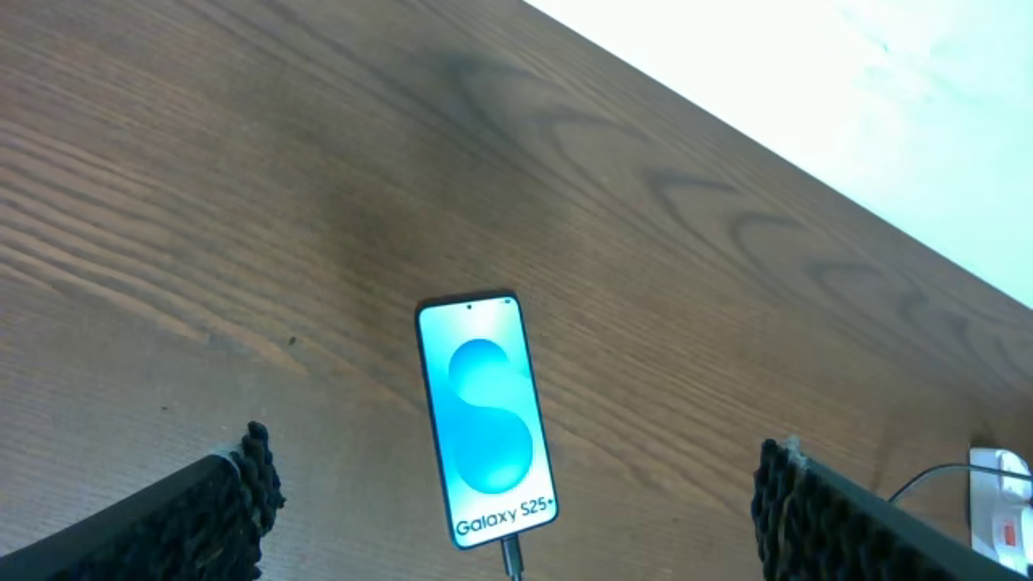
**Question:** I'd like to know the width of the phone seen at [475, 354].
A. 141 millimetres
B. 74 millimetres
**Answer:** B

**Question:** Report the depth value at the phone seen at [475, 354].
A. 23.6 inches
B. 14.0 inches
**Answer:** B

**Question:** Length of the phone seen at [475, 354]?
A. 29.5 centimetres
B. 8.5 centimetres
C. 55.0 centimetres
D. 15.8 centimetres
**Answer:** D

